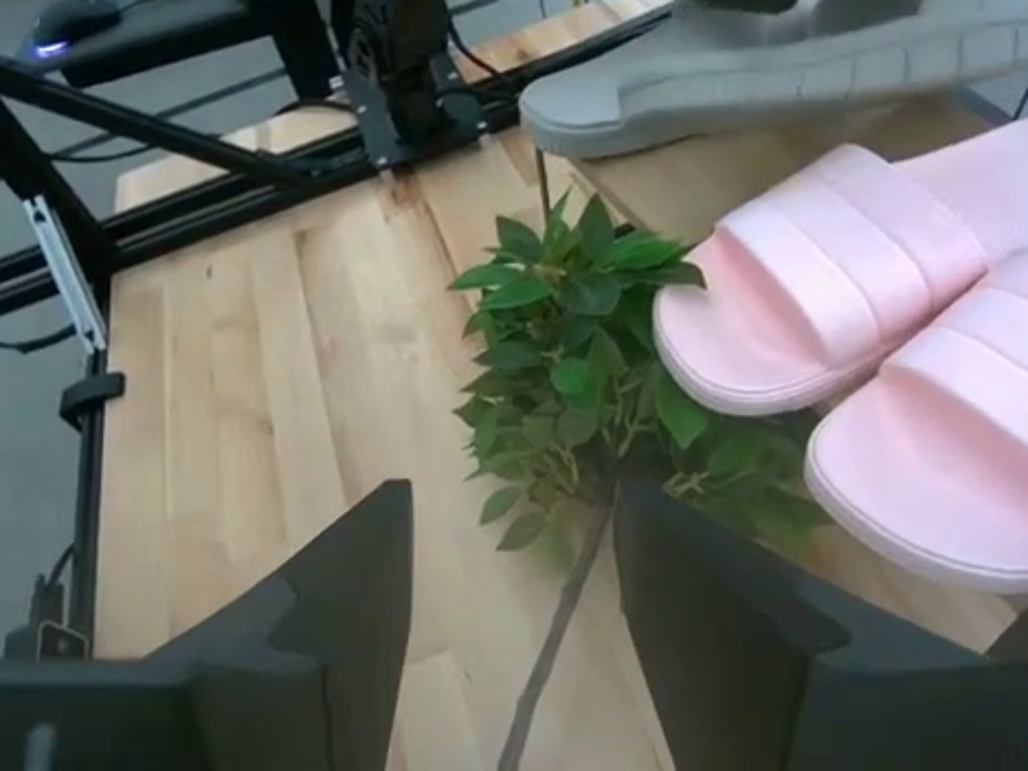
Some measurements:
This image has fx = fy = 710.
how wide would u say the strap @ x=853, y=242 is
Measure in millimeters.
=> Around 74 mm.
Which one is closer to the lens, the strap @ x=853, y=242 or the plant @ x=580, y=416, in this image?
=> The strap.
